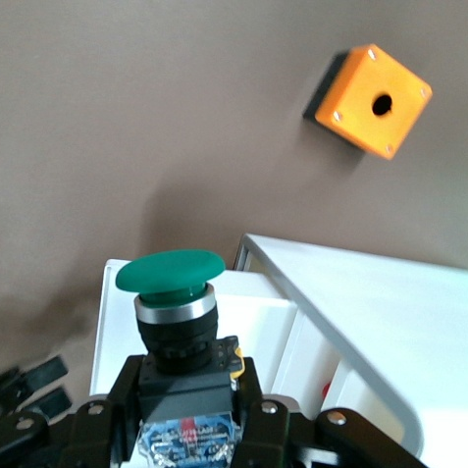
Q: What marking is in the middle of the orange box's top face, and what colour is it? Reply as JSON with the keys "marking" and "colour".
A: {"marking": "round hole", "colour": "black"}
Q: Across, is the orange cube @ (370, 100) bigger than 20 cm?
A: No
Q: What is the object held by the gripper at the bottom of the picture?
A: A push button
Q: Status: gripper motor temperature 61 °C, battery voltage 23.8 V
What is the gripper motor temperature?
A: 61 °C
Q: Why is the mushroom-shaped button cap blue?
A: The mushroom-shaped button cap is green, not blue.
